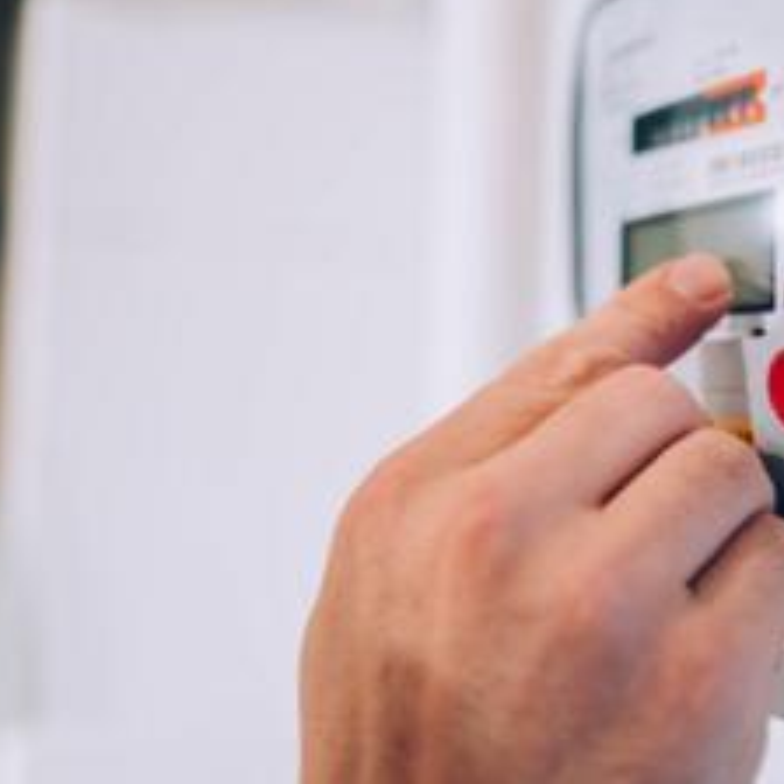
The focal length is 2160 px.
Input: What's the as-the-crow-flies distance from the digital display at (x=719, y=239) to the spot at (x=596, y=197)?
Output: 6.0 cm.
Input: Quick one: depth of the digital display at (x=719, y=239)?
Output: 49.1 cm.
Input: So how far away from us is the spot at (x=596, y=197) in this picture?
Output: 54.3 cm.
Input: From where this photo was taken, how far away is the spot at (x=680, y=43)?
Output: 50.9 cm.
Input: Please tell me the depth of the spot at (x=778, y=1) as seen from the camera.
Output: 47.1 cm.
